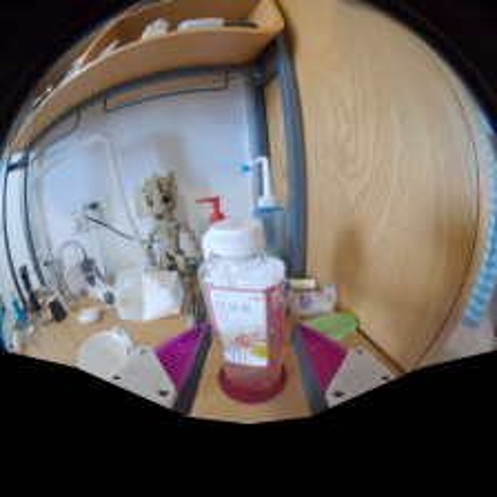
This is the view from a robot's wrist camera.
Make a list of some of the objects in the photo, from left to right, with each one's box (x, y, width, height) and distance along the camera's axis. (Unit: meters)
- white tissue pack: [113, 266, 71, 56]; 0.305 m
- wooden figurine: [144, 171, 58, 109]; 0.310 m
- clear plastic bottle: [197, 220, 89, 170]; 0.124 m
- dark red coaster: [217, 364, 69, 40]; 0.176 m
- blue wash bottle: [242, 155, 44, 109]; 0.357 m
- clear plastic package: [286, 282, 51, 35]; 0.309 m
- green plastic object: [302, 313, 55, 29]; 0.249 m

